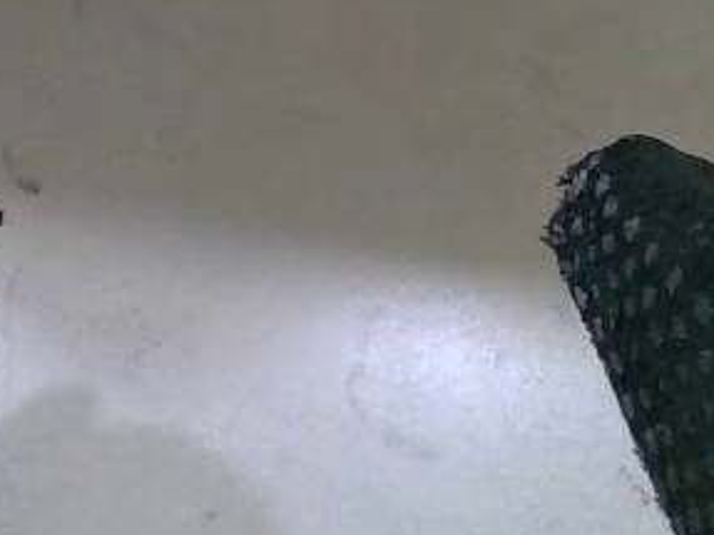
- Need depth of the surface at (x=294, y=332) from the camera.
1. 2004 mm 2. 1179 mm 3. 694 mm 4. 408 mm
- 4
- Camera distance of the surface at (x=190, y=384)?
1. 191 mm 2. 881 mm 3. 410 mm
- 3
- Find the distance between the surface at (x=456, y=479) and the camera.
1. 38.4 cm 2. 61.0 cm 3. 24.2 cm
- 1
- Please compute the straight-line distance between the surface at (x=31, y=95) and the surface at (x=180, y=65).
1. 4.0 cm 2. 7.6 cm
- 2
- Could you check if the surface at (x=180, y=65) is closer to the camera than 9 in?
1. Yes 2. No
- 2
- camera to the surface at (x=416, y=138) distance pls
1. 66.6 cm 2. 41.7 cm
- 2
